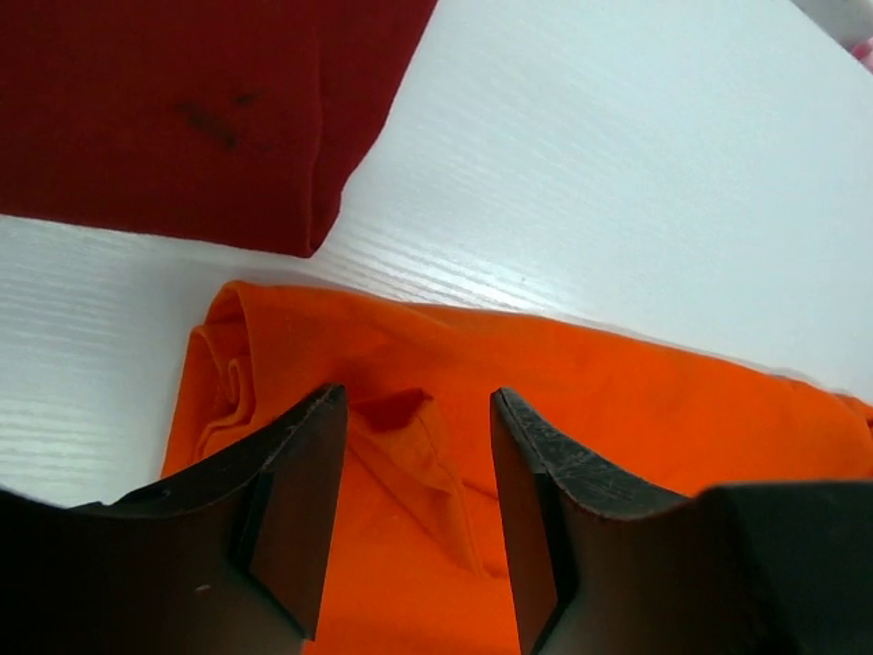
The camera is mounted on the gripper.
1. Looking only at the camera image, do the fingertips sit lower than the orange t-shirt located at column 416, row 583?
no
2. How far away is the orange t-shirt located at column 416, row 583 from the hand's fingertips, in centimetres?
12.4
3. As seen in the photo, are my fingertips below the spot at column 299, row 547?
no
